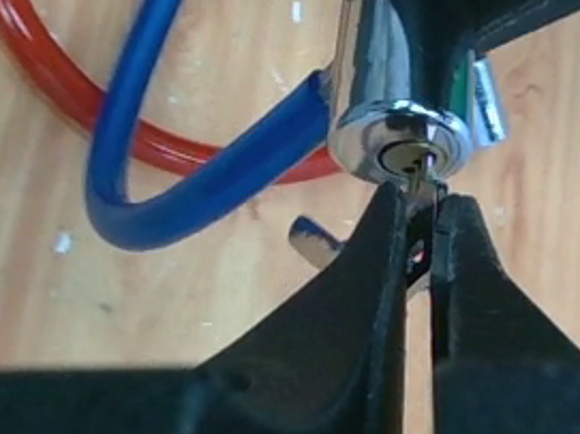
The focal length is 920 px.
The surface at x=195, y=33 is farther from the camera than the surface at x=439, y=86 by 188 millimeters.
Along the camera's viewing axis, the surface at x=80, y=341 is 315 millimeters out.
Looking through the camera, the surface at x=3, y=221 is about 297 millimeters away.
